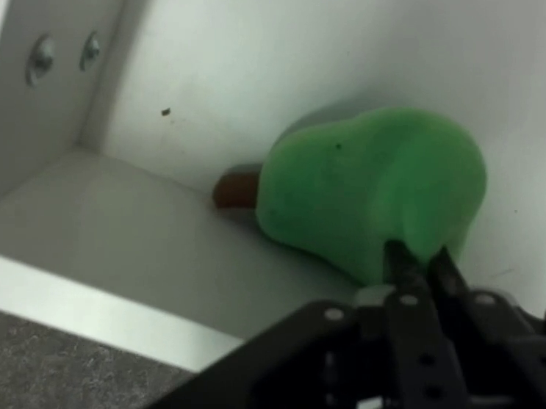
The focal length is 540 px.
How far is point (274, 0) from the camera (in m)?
0.195
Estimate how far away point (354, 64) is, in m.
0.205
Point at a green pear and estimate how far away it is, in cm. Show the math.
Position in the image: (353, 185)
Edge pixels: (260, 227), (486, 169)
Span in the image = sqrt((486 - 260)^2 + (227 - 169)^2) = 233 px
Actual span ≈ 7.9 cm
Distance = focal length * actual span / span in the image = 540 * 7.9 / 233 = 18.3 cm
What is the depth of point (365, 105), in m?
0.210
